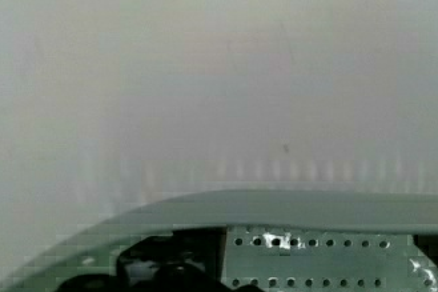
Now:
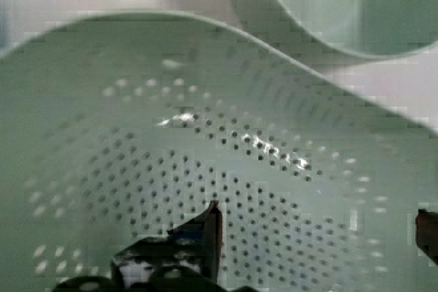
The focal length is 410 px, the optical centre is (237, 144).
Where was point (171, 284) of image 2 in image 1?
on the gripper
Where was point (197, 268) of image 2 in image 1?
on the gripper
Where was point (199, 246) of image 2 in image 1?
on the gripper
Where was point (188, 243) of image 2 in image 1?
on the gripper
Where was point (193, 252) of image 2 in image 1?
on the gripper
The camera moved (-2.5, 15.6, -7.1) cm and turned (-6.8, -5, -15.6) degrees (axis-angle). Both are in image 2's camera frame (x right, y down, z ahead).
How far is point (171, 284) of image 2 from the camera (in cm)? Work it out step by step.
In image 1: it moves with the camera, so can't triangulate
Estimated depth ≈ 9.8 cm
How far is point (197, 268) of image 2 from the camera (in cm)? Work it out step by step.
In image 1: it moves with the camera, so can't triangulate
Estimated depth ≈ 10.9 cm
